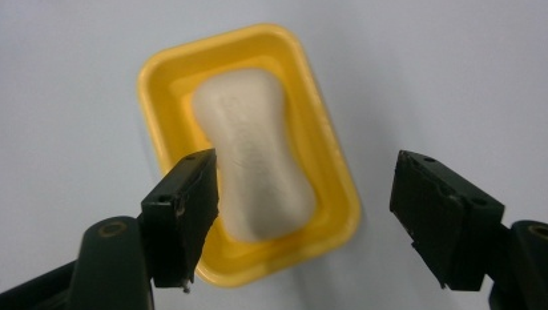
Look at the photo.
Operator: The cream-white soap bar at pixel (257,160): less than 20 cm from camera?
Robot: yes
